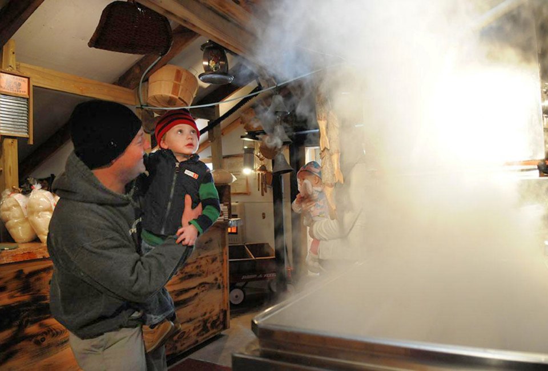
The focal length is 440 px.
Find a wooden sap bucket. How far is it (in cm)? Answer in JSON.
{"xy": [172, 87], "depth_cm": 310.4}
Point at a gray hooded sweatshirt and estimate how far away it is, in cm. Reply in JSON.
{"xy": [100, 257], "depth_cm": 137.8}
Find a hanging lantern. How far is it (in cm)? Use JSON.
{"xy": [215, 65], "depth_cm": 313.1}
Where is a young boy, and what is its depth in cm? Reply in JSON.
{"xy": [169, 200], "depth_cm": 168.8}
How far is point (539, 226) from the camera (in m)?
1.515
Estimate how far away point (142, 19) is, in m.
2.270
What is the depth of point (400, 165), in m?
1.702
